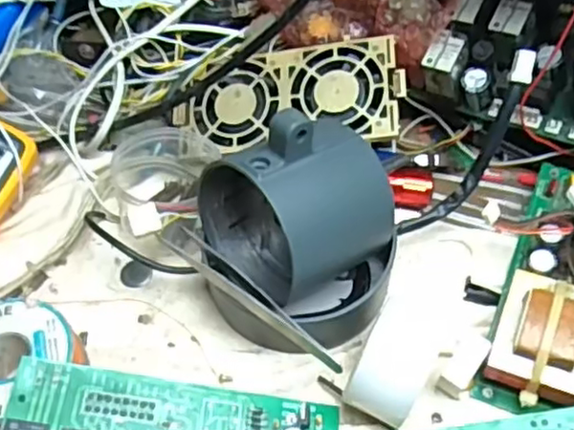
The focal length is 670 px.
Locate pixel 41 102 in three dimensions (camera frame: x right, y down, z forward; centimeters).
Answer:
(-17.4, -8.0, 47.2)

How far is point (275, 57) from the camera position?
1.403 ft

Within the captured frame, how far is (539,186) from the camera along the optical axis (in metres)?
0.417

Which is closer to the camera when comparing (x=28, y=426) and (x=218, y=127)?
(x=28, y=426)

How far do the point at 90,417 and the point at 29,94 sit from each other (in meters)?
0.265

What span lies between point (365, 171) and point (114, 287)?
167mm

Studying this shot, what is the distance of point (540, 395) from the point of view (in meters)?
0.339

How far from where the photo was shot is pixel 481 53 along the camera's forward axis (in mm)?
406

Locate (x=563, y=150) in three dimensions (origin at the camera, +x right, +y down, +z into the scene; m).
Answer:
(0.169, -0.039, 0.418)

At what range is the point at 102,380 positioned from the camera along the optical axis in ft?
1.063

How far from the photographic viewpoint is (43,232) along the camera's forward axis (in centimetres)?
41.9

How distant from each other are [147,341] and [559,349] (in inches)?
8.49

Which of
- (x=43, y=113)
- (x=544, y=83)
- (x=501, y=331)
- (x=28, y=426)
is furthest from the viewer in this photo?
(x=43, y=113)

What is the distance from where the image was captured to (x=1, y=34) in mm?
470

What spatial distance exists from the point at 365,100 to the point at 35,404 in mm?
247

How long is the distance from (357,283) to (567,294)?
0.109 metres

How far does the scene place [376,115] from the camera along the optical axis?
0.402 metres

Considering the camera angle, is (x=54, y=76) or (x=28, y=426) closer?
(x=28, y=426)

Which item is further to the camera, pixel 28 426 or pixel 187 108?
pixel 187 108

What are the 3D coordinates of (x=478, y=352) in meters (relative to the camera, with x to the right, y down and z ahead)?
(0.098, 0.070, 0.350)

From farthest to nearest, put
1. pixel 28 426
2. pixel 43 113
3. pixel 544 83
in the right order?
pixel 43 113, pixel 544 83, pixel 28 426

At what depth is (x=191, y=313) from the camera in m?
0.388

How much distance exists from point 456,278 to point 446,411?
0.261 ft
